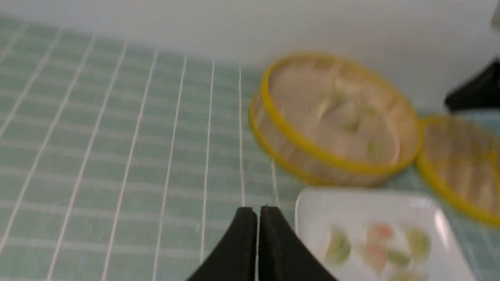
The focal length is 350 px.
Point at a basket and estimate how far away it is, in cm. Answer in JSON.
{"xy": [289, 111], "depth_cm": 56.6}
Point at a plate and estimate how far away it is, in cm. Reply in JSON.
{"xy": [377, 235], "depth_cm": 47.7}
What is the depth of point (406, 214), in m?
0.512
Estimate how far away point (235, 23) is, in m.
0.555
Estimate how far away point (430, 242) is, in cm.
49.7
